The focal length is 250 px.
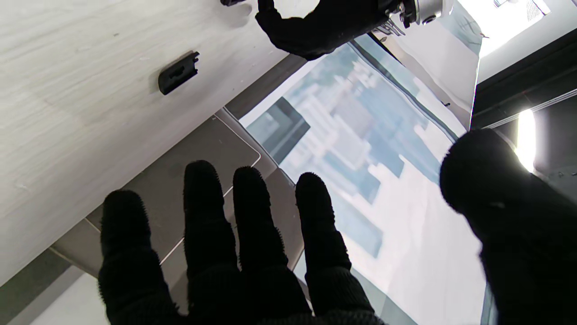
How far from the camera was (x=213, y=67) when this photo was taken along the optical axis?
0.38 metres

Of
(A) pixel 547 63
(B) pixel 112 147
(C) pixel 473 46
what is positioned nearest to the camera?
(B) pixel 112 147

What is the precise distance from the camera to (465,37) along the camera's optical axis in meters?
2.17

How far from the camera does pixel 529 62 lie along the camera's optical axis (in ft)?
11.15

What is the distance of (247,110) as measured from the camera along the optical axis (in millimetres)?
639

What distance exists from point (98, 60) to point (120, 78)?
3.6 centimetres

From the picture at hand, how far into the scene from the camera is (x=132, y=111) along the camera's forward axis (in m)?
0.28

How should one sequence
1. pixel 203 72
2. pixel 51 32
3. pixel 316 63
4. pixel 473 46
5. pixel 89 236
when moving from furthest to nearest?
pixel 473 46, pixel 316 63, pixel 89 236, pixel 203 72, pixel 51 32

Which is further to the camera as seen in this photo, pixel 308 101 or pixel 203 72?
pixel 308 101

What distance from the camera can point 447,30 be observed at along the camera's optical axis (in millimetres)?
2042

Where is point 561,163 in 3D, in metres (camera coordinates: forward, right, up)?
(2.787, 3.195, 0.001)

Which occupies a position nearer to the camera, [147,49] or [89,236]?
[147,49]

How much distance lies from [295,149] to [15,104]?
0.55 meters

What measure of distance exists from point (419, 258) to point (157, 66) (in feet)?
2.55

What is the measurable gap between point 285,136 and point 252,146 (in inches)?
4.13

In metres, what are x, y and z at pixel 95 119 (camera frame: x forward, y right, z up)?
(0.238, -0.185, 0.043)

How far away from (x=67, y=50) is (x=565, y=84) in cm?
496.7

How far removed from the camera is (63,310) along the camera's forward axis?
36.2 centimetres

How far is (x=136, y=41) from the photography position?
0.21m

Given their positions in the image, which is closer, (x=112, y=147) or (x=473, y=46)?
(x=112, y=147)

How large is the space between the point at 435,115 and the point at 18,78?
1193 mm

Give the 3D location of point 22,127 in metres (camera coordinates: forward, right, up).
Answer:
(0.177, -0.193, 0.027)

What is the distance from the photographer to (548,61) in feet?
10.65
